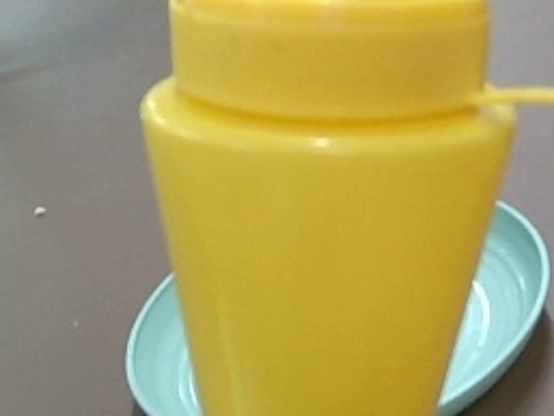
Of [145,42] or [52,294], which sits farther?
[145,42]

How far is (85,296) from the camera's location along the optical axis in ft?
1.663

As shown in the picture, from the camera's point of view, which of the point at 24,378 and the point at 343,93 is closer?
the point at 343,93

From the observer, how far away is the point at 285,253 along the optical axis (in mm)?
75

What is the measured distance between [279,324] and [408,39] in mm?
29

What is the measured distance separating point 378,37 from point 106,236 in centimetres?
51.3

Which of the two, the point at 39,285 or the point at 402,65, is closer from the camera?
the point at 402,65

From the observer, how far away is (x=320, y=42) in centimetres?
7.2

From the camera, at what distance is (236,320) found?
8.1 centimetres

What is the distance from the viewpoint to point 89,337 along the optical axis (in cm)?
46.6

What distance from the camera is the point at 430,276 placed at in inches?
3.08

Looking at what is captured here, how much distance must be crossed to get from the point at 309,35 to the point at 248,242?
1.9 centimetres

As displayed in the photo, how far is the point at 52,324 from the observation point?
49.0cm

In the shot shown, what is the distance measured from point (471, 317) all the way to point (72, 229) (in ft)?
1.043

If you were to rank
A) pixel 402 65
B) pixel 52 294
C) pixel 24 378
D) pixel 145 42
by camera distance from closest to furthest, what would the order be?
pixel 402 65 < pixel 24 378 < pixel 52 294 < pixel 145 42

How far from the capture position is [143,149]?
68.9 centimetres

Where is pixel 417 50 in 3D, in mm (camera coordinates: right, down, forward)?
(12, -14, 72)

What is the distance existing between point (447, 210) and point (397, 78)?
1.3 cm

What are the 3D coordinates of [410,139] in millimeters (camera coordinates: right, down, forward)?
(12, -6, 73)

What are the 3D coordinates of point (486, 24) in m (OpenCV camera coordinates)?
(0.019, -0.017, 0.076)

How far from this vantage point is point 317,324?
0.259 feet

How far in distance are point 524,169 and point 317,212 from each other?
44.1 centimetres

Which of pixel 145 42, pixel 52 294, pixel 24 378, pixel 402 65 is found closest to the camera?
pixel 402 65
